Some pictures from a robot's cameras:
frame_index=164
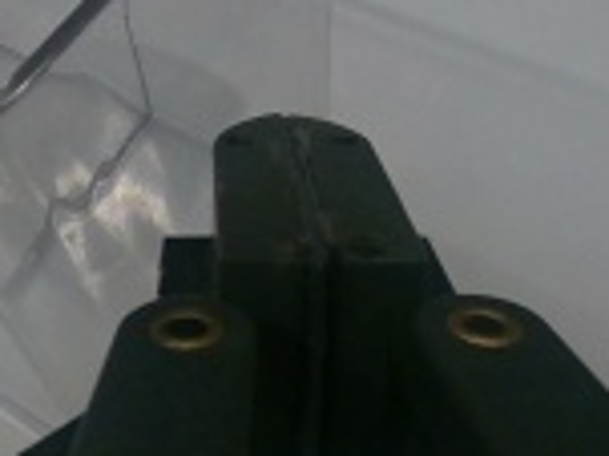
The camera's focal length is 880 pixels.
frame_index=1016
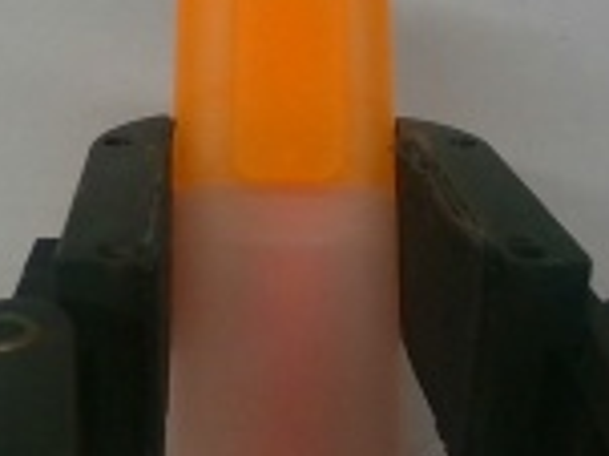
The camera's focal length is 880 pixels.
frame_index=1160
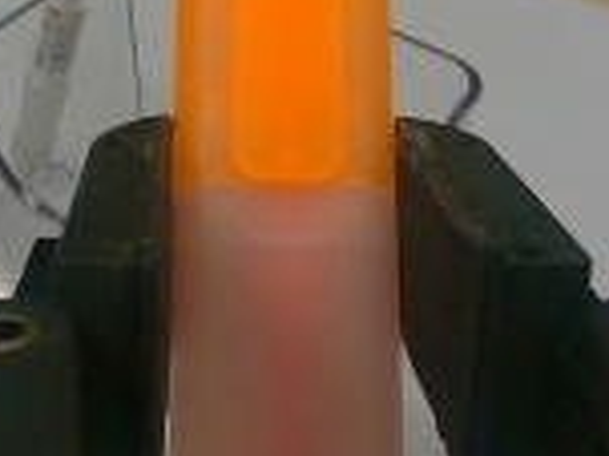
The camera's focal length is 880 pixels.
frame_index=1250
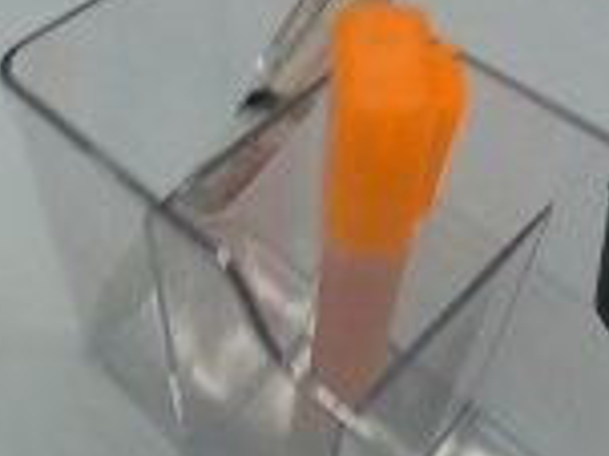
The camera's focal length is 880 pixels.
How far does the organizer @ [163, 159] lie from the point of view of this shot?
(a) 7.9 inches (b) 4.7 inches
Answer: a
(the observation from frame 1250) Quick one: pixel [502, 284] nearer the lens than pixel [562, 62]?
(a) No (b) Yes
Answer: b
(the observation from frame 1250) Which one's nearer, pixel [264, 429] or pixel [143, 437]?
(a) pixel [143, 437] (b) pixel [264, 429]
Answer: b
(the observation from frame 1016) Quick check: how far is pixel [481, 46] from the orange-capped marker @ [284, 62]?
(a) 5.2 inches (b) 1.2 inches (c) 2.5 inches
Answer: c
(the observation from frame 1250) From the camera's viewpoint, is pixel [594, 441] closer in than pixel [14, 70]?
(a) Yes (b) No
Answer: b
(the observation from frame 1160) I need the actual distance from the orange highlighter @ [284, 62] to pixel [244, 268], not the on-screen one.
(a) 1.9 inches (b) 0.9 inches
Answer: b
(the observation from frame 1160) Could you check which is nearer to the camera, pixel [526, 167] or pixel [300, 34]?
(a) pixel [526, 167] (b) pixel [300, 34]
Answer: b
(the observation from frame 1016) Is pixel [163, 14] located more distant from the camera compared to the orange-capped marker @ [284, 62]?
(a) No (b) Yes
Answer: b
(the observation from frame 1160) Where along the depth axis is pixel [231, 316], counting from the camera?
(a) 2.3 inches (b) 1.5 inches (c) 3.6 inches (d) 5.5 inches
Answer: c
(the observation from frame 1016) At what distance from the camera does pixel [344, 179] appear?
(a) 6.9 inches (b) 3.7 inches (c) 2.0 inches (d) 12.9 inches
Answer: b
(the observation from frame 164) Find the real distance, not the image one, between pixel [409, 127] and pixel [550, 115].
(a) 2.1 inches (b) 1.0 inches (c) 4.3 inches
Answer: b
